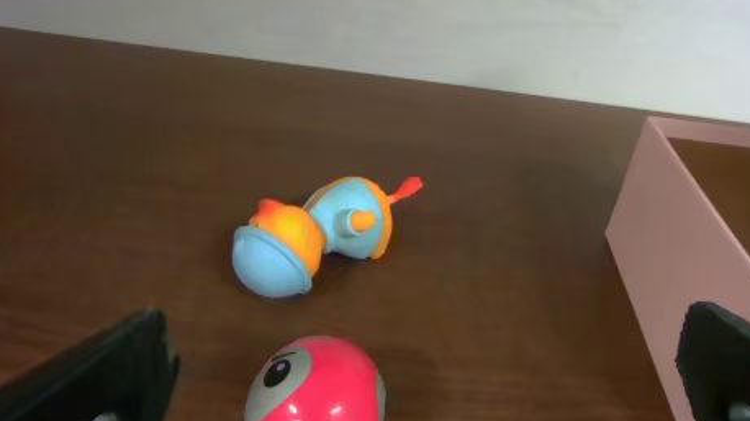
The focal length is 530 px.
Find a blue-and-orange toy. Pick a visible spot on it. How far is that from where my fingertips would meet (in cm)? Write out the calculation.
Where the fingertips would meet: pixel (426, 334), depth ≈ 9.5 cm
Blue-and-orange toy: pixel (341, 225), depth ≈ 32.9 cm
Forward = object depth - fingertip depth = 32.9 - 9.5 = 23.4 cm
Right of the fingertips ≈ -5.5 cm
Down from the fingertips ≈ 1.5 cm
Distance = sqrt(forward^2 + right^2 + down^2) = sqrt(23.4^2 + (-5.5)^2 + 1.5^2) = 24.1 cm
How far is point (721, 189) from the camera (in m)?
0.354
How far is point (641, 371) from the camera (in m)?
0.304
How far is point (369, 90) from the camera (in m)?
0.589
